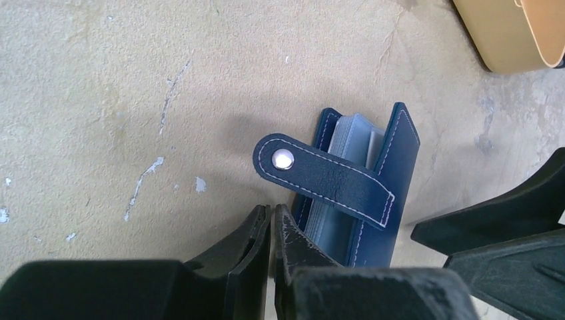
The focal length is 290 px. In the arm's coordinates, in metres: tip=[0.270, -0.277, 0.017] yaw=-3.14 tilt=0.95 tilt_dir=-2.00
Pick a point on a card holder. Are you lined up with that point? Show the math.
Card holder: at (364, 193)
Going straight down, the gripper lands at: (265, 209)
Offset right in the image ≈ 0.026 m
Offset up in the image ≈ 0.012 m
Image right, in the arm's axes = (cos(yaw), sin(yaw)) = (cos(-3.14), sin(-3.14)) = (-1.000, -0.002)
Image up, in the arm's axes = (-sin(yaw), cos(yaw)) = (0.002, -1.000)
Move = offset right * image right + offset up * image up = 0.026 * (-1.000, -0.002) + 0.012 * (0.002, -1.000) = (-0.026, -0.012) m
New position = tip + move = (0.270, -0.277) + (-0.026, -0.012) = (0.244, -0.289) m
Distance to move = sqrt((-0.026)^2 + (-0.012)^2) = 0.029 m
Lined up (within 0.02 m)? 0.029 >= 0.02, so no
